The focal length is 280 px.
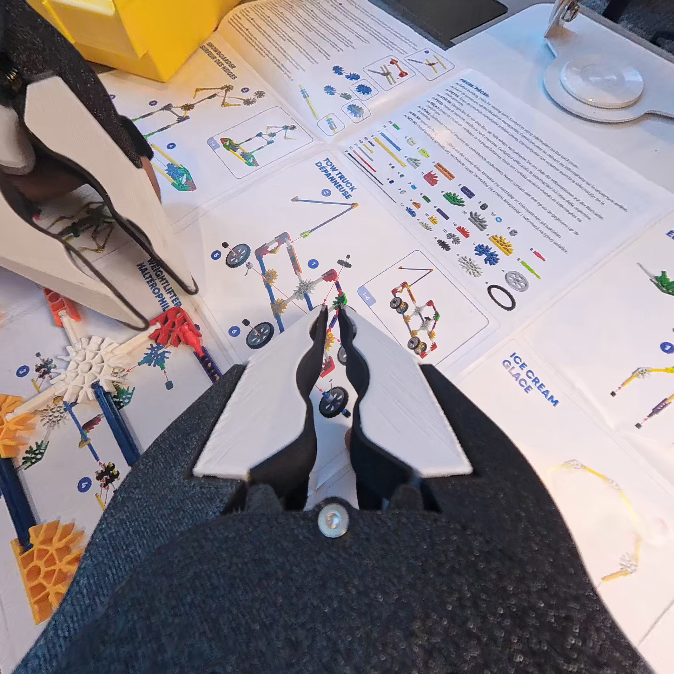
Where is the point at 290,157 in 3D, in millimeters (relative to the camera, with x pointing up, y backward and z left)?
(136, -213, 35)

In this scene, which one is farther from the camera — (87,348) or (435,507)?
(87,348)

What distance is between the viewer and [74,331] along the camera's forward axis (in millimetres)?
165

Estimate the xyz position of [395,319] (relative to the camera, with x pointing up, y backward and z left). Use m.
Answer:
(0.010, -0.171, -0.036)

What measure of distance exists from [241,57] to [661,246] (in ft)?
1.170

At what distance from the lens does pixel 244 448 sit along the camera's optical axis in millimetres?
68

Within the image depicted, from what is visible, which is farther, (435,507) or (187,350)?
(187,350)

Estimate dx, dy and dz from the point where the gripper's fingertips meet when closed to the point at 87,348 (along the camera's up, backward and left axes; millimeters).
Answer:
(-21, -8, 141)

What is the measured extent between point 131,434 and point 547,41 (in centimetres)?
44.2

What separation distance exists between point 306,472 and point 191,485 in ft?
0.092

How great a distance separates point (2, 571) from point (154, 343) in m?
0.120

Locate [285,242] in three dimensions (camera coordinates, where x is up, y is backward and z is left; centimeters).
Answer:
(6.3, -18.9, 3.4)

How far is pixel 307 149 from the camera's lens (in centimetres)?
21.6

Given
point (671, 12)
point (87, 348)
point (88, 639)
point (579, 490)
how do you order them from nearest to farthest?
point (88, 639), point (579, 490), point (87, 348), point (671, 12)

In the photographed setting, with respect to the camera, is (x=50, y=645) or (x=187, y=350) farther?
(x=187, y=350)

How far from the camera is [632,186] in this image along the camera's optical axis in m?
0.197

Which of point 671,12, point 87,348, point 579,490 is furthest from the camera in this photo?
point 671,12

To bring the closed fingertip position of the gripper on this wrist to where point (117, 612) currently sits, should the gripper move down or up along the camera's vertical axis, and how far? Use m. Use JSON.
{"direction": "down", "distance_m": 0.054}

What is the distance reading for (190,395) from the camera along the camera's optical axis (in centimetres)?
15.7

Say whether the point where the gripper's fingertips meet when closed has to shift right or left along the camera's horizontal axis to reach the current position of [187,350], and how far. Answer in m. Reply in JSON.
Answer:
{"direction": "left", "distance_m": 0.088}

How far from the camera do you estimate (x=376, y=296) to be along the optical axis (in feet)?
0.579

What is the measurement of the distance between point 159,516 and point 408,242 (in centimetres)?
18.5

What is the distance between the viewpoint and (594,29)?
256 millimetres

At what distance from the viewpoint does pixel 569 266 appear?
0.591 feet

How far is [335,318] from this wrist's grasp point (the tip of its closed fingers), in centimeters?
1.9

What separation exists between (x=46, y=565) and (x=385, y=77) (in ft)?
1.265

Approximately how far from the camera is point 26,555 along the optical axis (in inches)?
5.08
